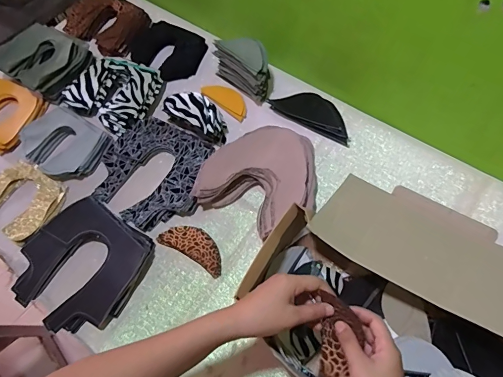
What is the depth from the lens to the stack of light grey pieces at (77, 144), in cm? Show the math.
Edges: (29, 124), (96, 168)
Physical size across the line of sight ≈ 15.1 cm
Size in the image = √((96 − 29)² + (168 − 124)²) = 80 px
Focal length ≈ 380 px
Depth = focal length × physical size / size in the image = 380 × 15.1 / 80 = 71.7 cm
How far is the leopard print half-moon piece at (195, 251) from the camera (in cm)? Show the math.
Edges: (158, 235), (221, 274)
Physical size across the line of sight ≈ 12.0 cm
Size in the image = √((221 − 158)² + (274 − 235)²) = 74 px
Depth = focal length × physical size / size in the image = 380 × 12.0 / 74 = 61.6 cm
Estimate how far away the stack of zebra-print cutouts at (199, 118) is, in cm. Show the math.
Edges: (165, 98), (227, 131)
Physical size across the line of sight ≈ 13.1 cm
Size in the image = √((227 − 165)² + (131 − 98)²) = 70 px
Depth = focal length × physical size / size in the image = 380 × 13.1 / 70 = 71.1 cm
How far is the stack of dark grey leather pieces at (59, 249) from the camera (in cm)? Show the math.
Edges: (121, 220), (44, 326)
Physical size across the line of sight ≈ 20.5 cm
Size in the image = √((121 − 44)² + (326 − 220)²) = 131 px
Depth = focal length × physical size / size in the image = 380 × 20.5 / 131 = 59.5 cm
